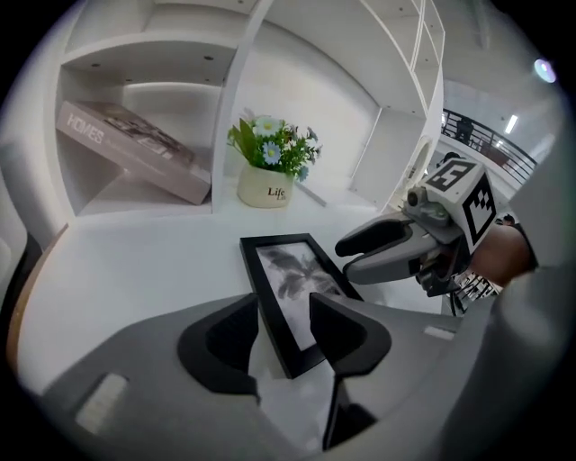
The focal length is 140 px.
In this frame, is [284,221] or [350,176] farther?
[350,176]

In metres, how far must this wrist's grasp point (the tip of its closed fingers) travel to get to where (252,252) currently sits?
0.08

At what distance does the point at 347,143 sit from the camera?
0.57 m

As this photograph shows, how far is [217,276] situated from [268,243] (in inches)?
3.04

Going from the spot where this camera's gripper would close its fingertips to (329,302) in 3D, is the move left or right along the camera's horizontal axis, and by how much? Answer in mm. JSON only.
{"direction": "right", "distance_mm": 18}

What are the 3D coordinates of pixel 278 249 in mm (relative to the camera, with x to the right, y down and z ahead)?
(-13, 28, 182)

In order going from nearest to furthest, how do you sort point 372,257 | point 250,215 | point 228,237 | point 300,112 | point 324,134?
point 372,257 < point 228,237 < point 250,215 < point 300,112 < point 324,134

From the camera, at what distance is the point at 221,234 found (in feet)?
0.61

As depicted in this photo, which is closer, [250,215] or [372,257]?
[372,257]

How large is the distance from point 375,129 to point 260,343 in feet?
3.05

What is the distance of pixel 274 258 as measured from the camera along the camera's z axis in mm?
166

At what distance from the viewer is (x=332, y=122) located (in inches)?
18.34

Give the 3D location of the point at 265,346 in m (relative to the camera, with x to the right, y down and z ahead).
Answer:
(-0.020, 0.100, 0.094)

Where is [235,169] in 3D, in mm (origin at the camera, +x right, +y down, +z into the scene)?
(-168, -189, 396)

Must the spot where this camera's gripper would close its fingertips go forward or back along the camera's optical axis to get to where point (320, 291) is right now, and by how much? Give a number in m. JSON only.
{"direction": "forward", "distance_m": 0.035}

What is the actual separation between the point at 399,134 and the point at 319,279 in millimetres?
786

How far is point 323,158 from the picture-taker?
1.836ft

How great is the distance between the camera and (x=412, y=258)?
9.8 centimetres

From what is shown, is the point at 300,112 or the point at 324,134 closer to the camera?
the point at 300,112

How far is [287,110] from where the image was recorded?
36.8 centimetres

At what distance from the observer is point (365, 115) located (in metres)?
0.50

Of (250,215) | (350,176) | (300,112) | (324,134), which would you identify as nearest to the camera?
(250,215)

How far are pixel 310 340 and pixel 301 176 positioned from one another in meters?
0.28

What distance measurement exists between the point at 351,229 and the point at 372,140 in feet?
2.01

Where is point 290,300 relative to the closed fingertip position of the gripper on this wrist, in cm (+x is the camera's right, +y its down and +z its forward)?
(-0.6, 1.8, 1.8)

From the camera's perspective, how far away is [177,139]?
0.26m

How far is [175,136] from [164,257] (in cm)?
34.6
